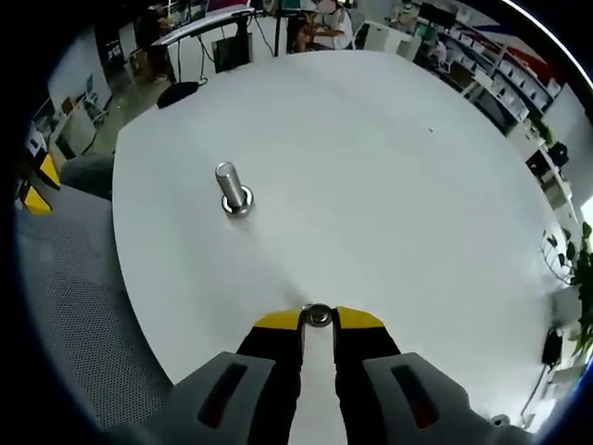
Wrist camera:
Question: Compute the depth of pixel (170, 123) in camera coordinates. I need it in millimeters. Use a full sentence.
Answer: Pixel (170, 123) lies at roughly 281 millimeters from the camera.

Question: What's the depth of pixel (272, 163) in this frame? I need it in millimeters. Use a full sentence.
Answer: In this image, the depth of pixel (272, 163) is roughly 248 millimeters.

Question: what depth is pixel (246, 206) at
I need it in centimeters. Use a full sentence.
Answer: Pixel (246, 206) appears at a camera distance of 20.1 centimeters.

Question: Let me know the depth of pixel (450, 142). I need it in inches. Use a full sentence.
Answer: Pixel (450, 142) is at a depth of 13.1 inches.

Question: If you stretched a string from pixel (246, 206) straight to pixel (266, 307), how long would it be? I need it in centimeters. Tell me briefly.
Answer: Straight-line distance, pixel (246, 206) to pixel (266, 307): 10.6 centimeters.

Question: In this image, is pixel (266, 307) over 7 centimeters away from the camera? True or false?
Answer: true

